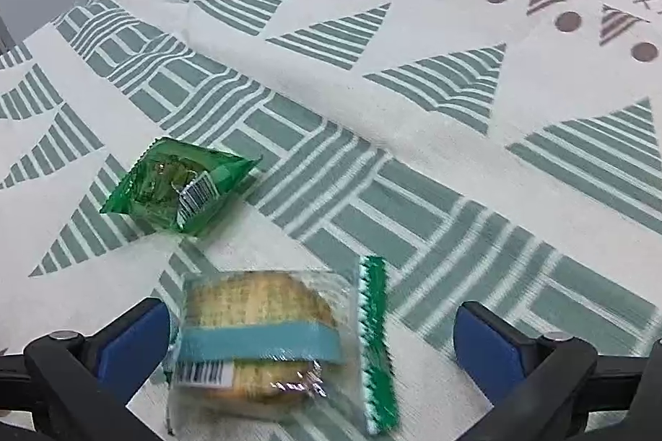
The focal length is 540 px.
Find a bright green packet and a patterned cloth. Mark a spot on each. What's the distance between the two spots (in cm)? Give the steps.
Bright green packet: pixel (180, 185), depth ≈ 21.5 cm
Patterned cloth: pixel (593, 123), depth ≈ 21.0 cm
Difference in the image plane ≈ 17.7 cm
Depth difference = 21.5 - 21.0 = 0.5 cm
Total distance = √(difference in the image plane² + depth difference²) = √(17.7² + 0.5²) = 17.7 cm
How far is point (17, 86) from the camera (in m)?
0.367
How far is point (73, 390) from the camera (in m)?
0.070
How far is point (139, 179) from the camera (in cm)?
22.6
